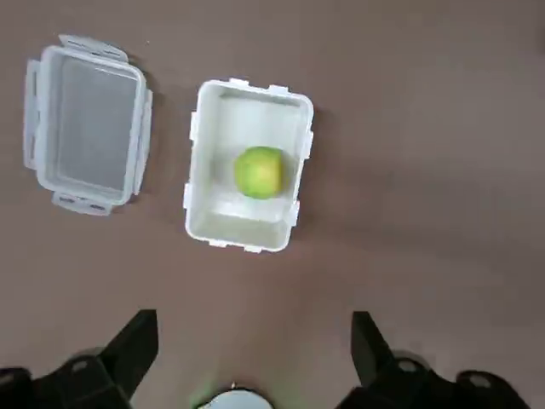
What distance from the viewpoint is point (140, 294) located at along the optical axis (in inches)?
24.39

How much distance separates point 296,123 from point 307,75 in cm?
7.5

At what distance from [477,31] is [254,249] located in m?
0.470

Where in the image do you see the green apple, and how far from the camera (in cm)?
(260,173), 48.3 cm

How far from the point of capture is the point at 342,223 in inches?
22.80

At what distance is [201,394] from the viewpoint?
680 millimetres

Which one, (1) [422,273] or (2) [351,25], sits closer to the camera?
(2) [351,25]

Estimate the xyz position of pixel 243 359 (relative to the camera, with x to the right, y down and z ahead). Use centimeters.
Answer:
(-6.0, 29.9, 65.6)

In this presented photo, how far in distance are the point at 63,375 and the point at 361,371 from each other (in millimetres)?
96

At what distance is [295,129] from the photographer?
1.732ft

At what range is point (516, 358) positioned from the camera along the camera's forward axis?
0.650 m

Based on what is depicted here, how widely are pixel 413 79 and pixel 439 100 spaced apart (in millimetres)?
56

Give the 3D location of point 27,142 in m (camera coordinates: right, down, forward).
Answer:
(-0.406, -0.110, 0.539)

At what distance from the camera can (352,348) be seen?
0.447 feet

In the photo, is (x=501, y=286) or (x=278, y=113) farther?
(x=501, y=286)

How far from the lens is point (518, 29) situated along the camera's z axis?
49.5 cm

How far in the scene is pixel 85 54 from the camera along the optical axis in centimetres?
48.8

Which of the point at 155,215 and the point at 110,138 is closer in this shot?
the point at 110,138
